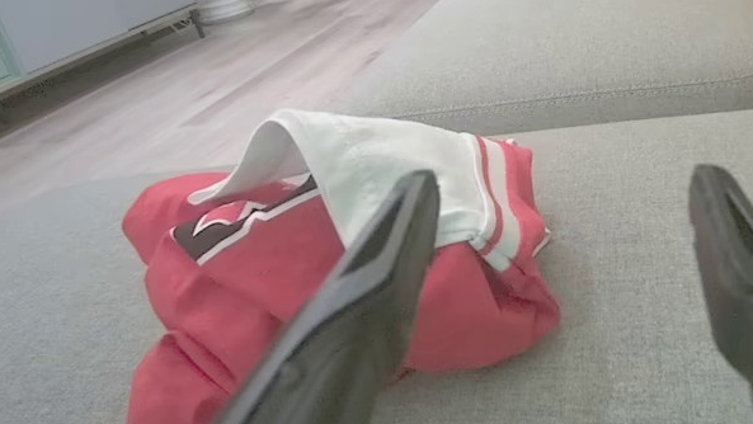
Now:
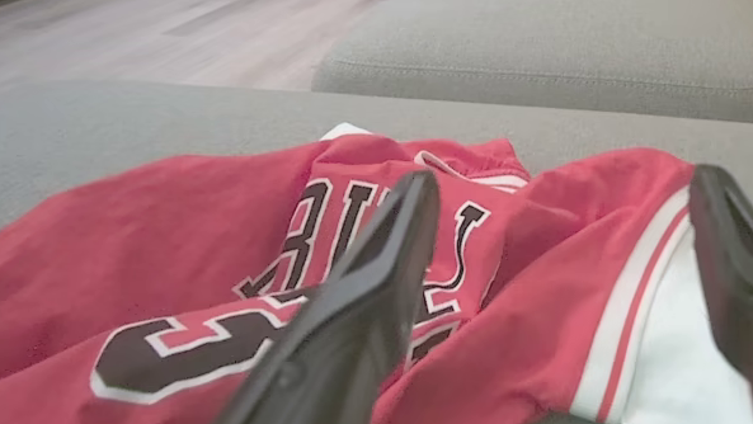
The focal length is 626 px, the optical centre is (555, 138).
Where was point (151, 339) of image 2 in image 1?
moved
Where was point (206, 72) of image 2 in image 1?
[224, 156]
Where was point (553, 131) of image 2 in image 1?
[552, 150]
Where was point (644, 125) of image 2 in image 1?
[644, 128]
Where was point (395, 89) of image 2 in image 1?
hidden
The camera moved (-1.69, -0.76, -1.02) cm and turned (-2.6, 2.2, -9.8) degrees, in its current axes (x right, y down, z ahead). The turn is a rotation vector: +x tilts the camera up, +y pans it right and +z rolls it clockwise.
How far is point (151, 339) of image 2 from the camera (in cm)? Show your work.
In image 1: it moved, so can't triangulate
Depth by eye ~ 18.1 cm
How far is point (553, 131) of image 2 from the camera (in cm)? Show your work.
In image 1: (552, 150)
Lens distortion: small
Without the rotation = (552, 150) rotated by (2.6, -2.2, 9.8) degrees = (528, 119)
Disparity in x = 528 - 553 = -25 px
Pixels from centre = 528 - 555 = -27 px
Depth = (focal length * move right - pixels from centre * move ahead) / disparity = (626 * (-1.69) - (-27) * (-1.02)) / (-25) = (-1057.94 - 27.54) / (-25) = -1085.48 / (-25) = 43.4 cm
